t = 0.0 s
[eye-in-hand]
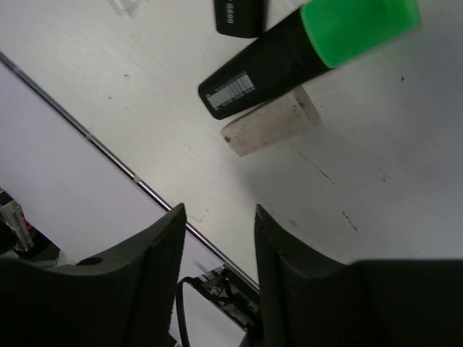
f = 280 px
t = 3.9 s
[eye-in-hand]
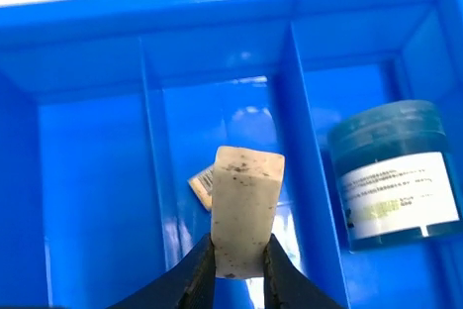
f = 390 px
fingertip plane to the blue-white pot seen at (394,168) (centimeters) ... 5.3
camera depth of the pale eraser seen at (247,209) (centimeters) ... 11.8
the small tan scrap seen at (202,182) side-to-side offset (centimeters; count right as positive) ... -2.6
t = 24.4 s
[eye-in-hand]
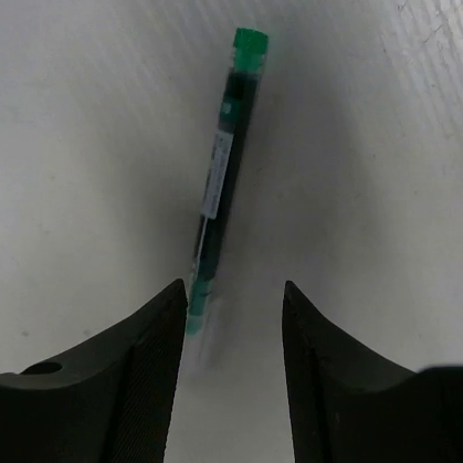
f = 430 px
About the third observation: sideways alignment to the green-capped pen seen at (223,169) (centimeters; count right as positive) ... -0.3
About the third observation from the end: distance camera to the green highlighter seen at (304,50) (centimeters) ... 11.2
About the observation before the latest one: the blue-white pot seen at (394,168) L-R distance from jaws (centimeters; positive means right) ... +7.5
